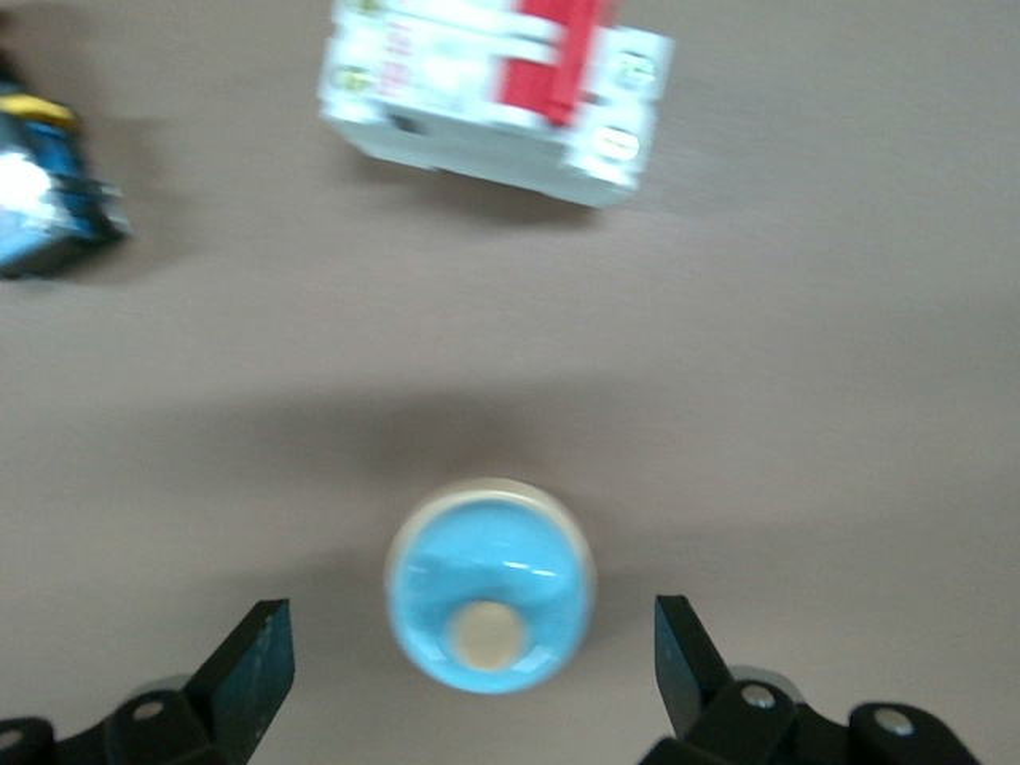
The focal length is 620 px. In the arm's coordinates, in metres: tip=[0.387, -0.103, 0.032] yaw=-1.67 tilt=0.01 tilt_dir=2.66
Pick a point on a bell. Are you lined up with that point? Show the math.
Bell: pixel (488, 601)
Spot straight below the gripper: (473, 608)
Error right in the image ≈ 0.004 m
Error up in the image ≈ 0.000 m
Image right, in the arm's axes = (cos(yaw), sin(yaw)) = (cos(-1.67), sin(-1.67)) = (-0.099, -0.995)
Image up, in the arm's axes = (-sin(yaw), cos(yaw)) = (0.995, -0.099)
Move = error right * image right + error up * image up = 0.004 * (-0.099, -0.995) + 0.000 * (0.995, -0.099) = (0.000, -0.004) m
Goal = tip + move = (0.387, -0.103) + (0.000, -0.004) = (0.387, -0.107) m
Length of the move = sqrt(0.000^2 + (-0.004)^2) = 0.004 m
Lined up (within 0.02 m)? 0.004 < 0.02, so yes
